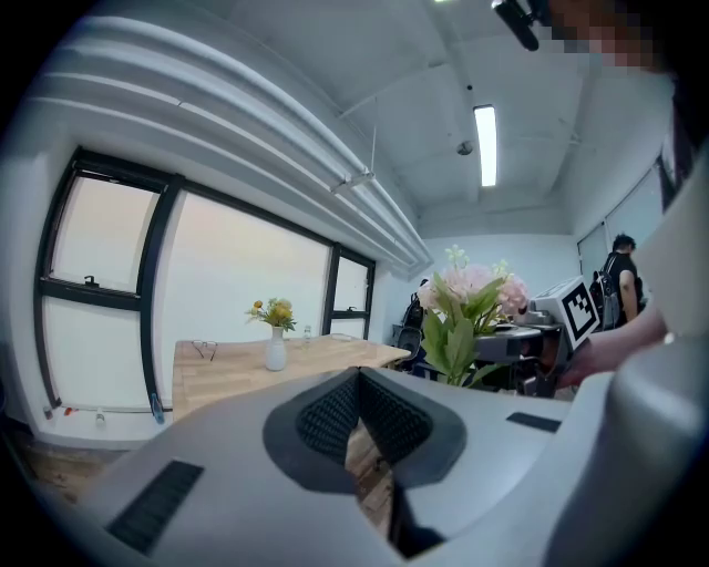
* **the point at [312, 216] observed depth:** 1.4 metres.
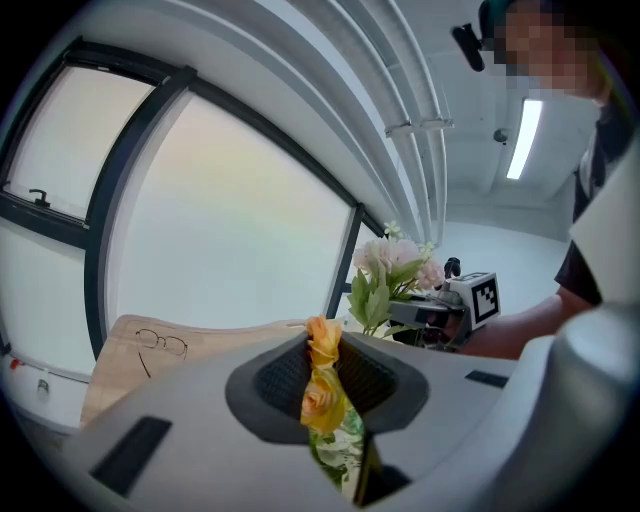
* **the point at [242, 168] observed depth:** 0.7 metres.
